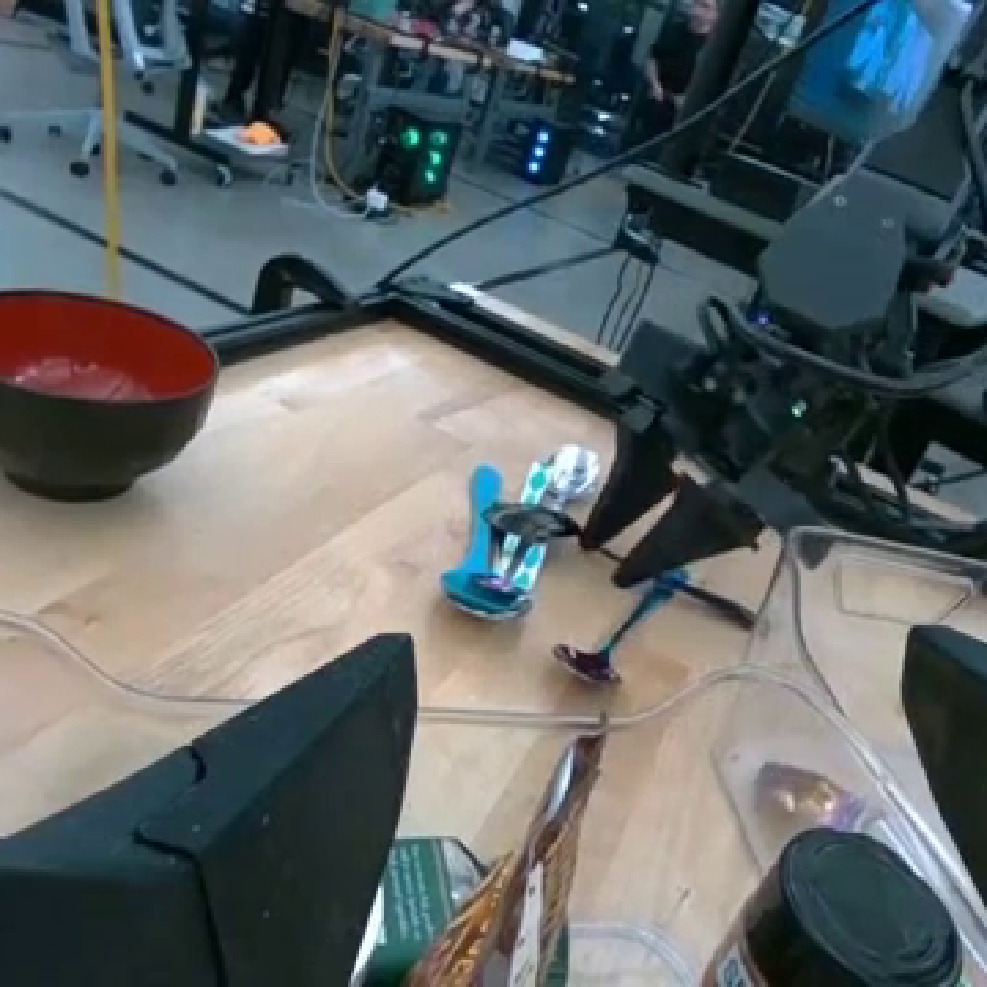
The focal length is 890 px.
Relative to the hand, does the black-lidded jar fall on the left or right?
right

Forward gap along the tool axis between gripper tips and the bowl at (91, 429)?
25.1 cm

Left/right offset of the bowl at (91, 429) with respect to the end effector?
left by 20.7 cm

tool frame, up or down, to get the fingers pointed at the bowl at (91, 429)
down

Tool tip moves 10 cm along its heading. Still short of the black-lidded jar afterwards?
no

